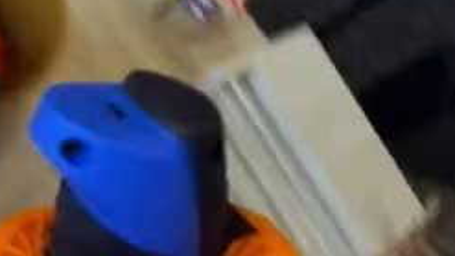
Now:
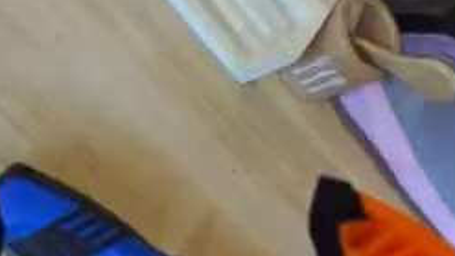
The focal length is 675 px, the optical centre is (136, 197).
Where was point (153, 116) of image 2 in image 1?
out of view
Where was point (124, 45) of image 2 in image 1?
hidden
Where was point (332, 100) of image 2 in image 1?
out of view
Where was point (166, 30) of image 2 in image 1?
hidden
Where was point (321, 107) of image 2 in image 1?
out of view
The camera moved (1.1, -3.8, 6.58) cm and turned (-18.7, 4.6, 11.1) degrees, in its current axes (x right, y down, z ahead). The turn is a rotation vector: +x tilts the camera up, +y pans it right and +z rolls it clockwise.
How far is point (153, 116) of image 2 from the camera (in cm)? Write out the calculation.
Match in image 1: out of view, so can't triangulate
Estimated depth ≈ 41.4 cm
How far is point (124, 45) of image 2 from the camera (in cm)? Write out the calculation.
Match in image 1: hidden, so can't triangulate
Estimated depth ≈ 41.3 cm
